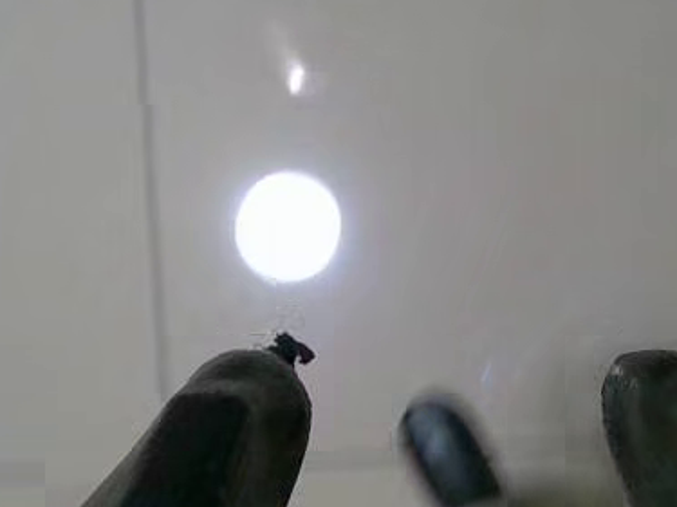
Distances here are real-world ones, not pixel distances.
Q: distance between the point at (277,488) and the point at (278,186)? About 596 mm.
depth of the point at (296,179) Its depth is about 670 mm.
Between the point at (510,441) and the point at (277,488), what's closest to the camera? Going with the point at (277,488).
what is distance of the point at (322,217) to the camera 666 mm from the camera.
Distance of the point at (296,179) relative to the point at (116,9)? I'd say 256 mm.
The point at (616,377) or the point at (278,186), farther from camera? The point at (278,186) is deeper.
